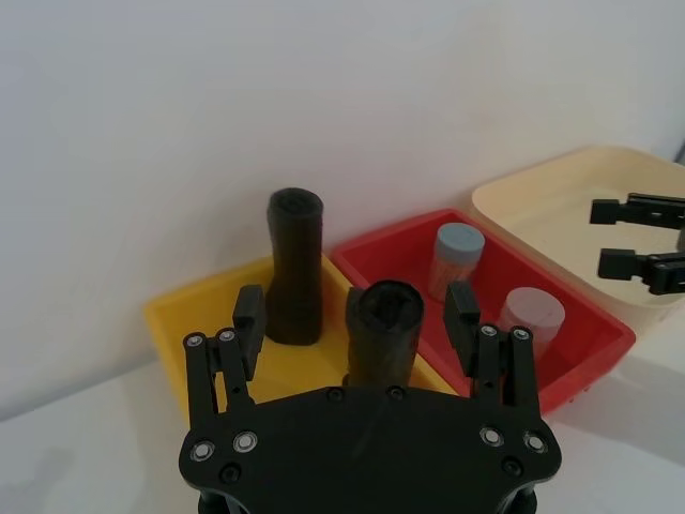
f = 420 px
Operator: How distant is the point at column 524, row 471 from the point at column 230, row 139 (centimeters)? Number only.
Robot: 30.3
Operator: So which is further, the point at column 66, row 87 or the point at column 150, row 464?
Robot: point at column 150, row 464
Operator: Can you tell how far the point at column 360, row 254 is from the camera (centimeters)? Number only.
Robot: 46.4
Operator: Estimate depth: the point at column 230, row 139. Use centimeters. Number only.
Robot: 33.3
Operator: I want to know how far the point at column 460, row 47 is from the camera. Use centimeters. Number only.
Robot: 41.7
Operator: Give me the range from the camera to the point at column 524, row 471. Use centimeters. Number only.
Robot: 10.3
